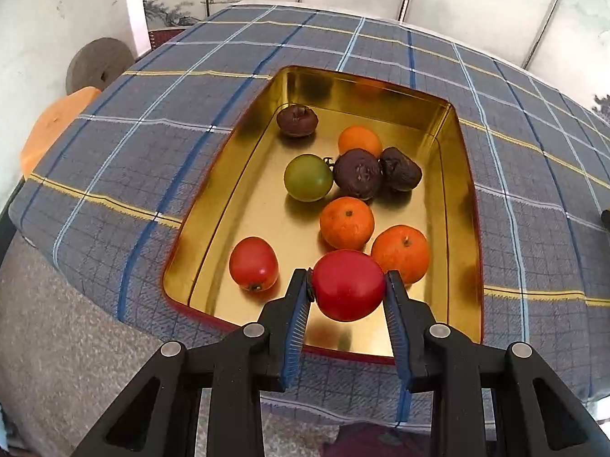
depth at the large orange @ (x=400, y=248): 16.8 cm
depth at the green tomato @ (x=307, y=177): 19.2 cm
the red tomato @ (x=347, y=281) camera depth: 10.2 cm
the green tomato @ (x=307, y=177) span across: 3.5 cm
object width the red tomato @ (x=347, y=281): 2.8 cm
